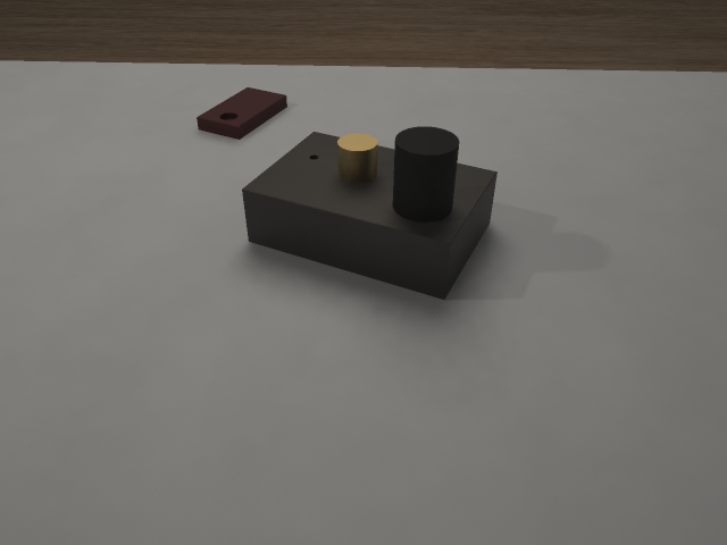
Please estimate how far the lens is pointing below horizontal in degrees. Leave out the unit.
38
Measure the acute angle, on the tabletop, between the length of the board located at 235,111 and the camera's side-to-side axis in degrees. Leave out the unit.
64
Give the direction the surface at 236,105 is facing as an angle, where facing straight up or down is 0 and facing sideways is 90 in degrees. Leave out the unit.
0
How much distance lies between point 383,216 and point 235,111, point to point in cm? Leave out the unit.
21.9
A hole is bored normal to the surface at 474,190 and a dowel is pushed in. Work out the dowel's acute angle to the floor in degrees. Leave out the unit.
90
